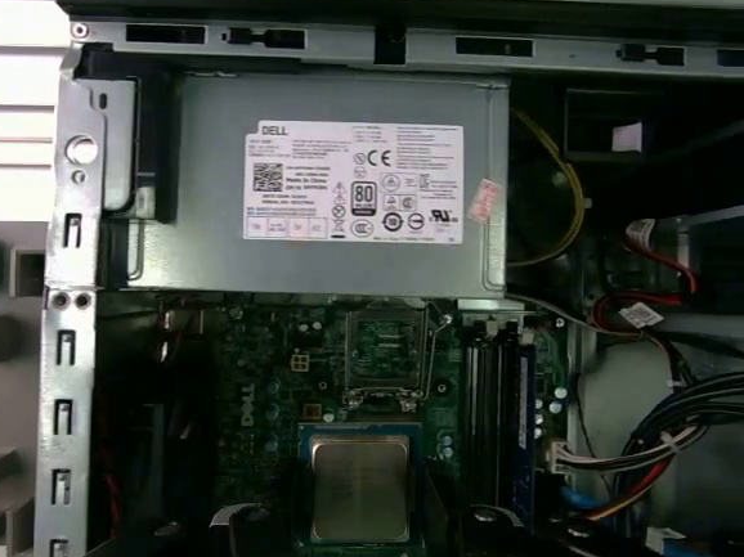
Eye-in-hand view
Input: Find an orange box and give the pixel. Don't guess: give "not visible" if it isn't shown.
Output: not visible
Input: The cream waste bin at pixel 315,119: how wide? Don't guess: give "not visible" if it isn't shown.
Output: not visible
Input: Could you estimate how far the power-supply box at pixel 345,179 is from the camera? Don't guess: give "not visible" if it isn't shown.
Output: 181 millimetres.
